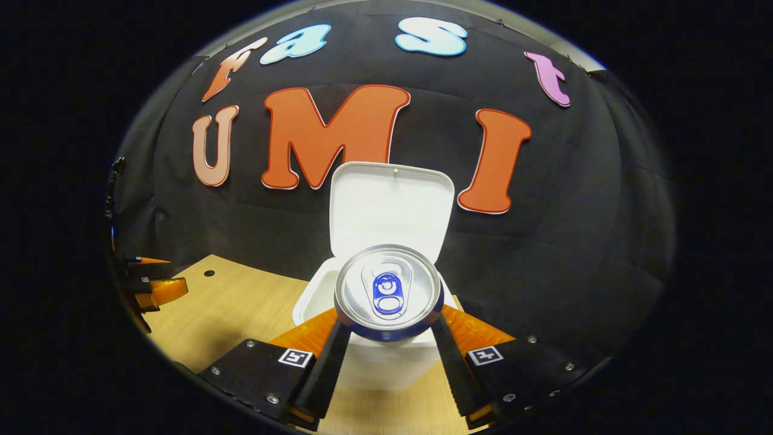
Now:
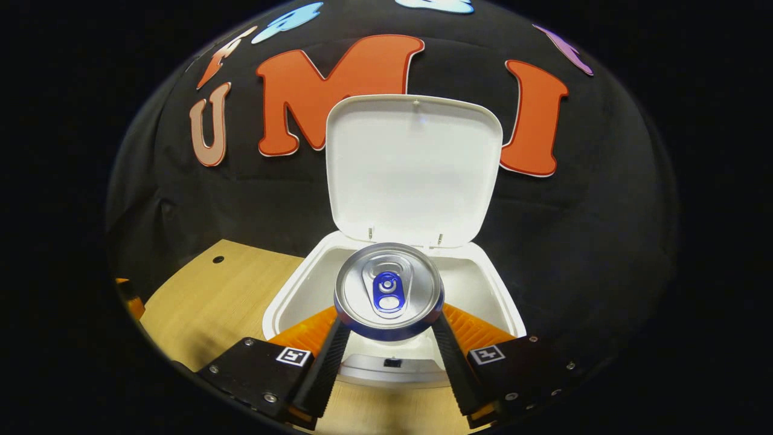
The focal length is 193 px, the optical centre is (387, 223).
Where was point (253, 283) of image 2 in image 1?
[244, 298]
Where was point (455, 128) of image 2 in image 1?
[421, 189]
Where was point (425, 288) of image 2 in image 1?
moved
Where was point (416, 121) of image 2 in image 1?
[395, 183]
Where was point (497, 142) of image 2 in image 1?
[451, 198]
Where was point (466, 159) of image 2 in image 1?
[427, 210]
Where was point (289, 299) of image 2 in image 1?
[308, 303]
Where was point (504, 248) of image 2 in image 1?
[464, 275]
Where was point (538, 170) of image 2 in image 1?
[494, 208]
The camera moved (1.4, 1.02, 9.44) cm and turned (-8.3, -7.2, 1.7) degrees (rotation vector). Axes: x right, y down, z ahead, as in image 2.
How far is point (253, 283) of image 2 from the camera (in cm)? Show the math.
In image 1: (244, 298)
Lens distortion: too large to triangulate
Depth: about 50.0 cm
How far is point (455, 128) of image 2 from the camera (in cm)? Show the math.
In image 1: (421, 189)
Lens distortion: too large to triangulate
Depth: about 16.3 cm
